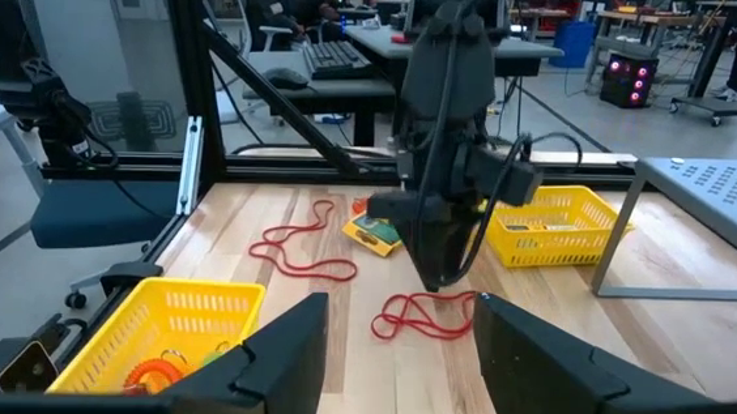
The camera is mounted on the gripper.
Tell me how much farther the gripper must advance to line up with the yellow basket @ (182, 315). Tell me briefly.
Roughly 23.8 cm ahead of the tips.
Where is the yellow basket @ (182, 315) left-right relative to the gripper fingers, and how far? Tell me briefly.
17.3 cm left, more or less.
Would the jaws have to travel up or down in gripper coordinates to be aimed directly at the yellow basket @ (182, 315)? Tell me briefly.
It's down in the gripper's frame.
